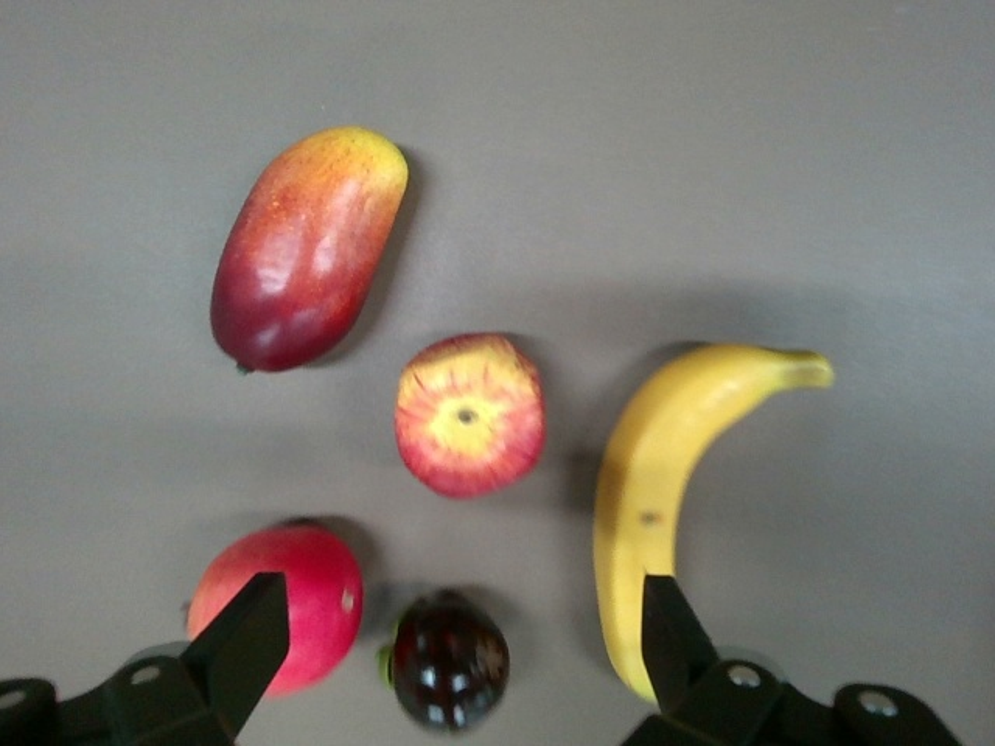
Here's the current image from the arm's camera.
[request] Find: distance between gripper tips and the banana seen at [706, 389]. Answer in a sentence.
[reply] It's 15.9 centimeters.
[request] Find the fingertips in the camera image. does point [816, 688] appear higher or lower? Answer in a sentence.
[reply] In the camera image, point [816, 688] appears lower than the fingertips.
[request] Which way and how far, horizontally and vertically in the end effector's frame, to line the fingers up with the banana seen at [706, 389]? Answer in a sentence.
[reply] The in-plane displacement from the gripper axis to the banana seen at [706, 389] amounts to 10.2 centimeters right and 4.8 centimeters up.
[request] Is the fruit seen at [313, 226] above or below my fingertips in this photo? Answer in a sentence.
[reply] In the photo, the fruit seen at [313, 226] is above the fingertips.
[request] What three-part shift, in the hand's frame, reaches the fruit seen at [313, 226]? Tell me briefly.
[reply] Should be 6.9 centimeters left, 11.8 centimeters up and 9.8 centimeters forward.
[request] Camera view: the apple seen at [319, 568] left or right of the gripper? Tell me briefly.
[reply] Left!
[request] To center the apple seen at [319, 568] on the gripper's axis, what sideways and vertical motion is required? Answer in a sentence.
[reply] The sideways and vertical offset from the gripper's axis to the apple seen at [319, 568] is 7.4 centimeters left and 3.4 centimeters down.
